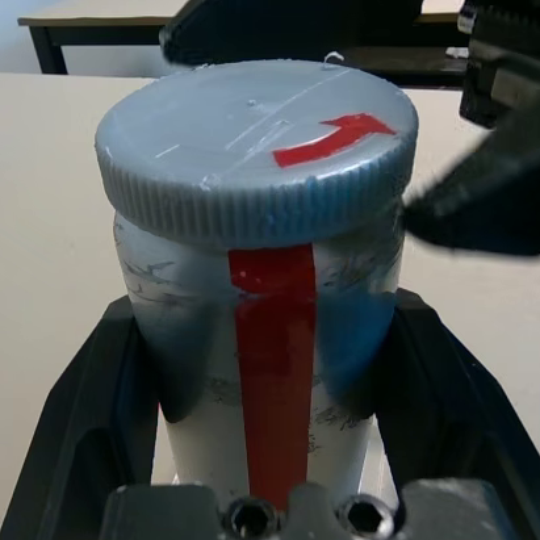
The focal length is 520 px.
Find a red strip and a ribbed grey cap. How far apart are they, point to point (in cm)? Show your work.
Red strip: at (273, 318), depth ≈ 8.0 cm
Ribbed grey cap: at (280, 153), depth ≈ 7.3 cm
Difference across the image ≈ 2.4 cm
Depth difference = 8.0 − 7.3 = 0.7 cm
Straight-line distance = √(difference across the image² + depth difference²) = √(2.4² + 0.7²) = 2.5 cm
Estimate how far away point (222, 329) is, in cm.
8.3
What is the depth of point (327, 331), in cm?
8.4
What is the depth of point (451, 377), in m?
0.08
